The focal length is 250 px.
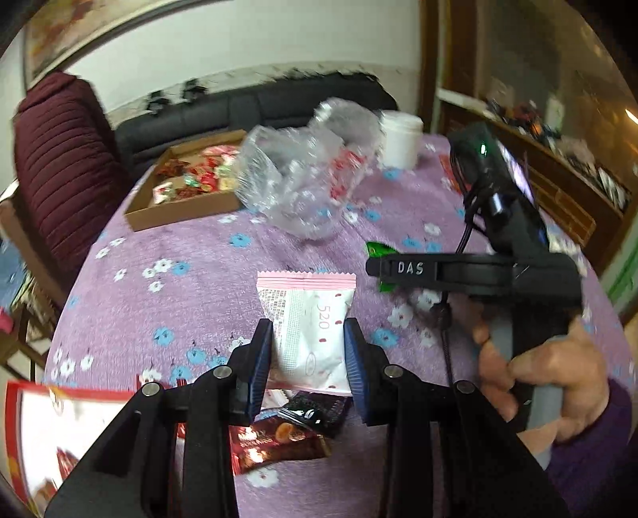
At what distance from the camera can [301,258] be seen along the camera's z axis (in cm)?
27.5

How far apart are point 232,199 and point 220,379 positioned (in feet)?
1.00

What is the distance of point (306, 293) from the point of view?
5.30 inches

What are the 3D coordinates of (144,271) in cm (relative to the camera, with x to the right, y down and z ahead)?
(-21.0, 1.2, 26.9)

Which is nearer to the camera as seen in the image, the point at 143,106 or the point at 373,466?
the point at 373,466

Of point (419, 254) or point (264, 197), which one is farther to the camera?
point (264, 197)

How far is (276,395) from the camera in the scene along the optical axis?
0.17 m

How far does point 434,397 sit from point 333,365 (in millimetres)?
58

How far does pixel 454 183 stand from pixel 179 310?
1.584 ft

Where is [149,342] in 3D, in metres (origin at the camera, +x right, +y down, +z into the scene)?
(-0.159, 0.081, 0.201)

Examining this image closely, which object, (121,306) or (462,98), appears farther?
(462,98)

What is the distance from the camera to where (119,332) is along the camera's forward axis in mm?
204

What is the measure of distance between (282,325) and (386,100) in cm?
167.8

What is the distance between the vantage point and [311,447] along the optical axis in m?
0.14

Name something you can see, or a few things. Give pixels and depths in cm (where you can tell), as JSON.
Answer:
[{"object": "cardboard box", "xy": [189, 203], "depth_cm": 32.6}, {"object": "maroon chair", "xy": [56, 171]}, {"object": "purple flowered tablecloth", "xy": [191, 255], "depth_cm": 28.7}]

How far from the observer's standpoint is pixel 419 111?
131.8 centimetres

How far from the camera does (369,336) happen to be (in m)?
0.21

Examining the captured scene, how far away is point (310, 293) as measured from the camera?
134mm
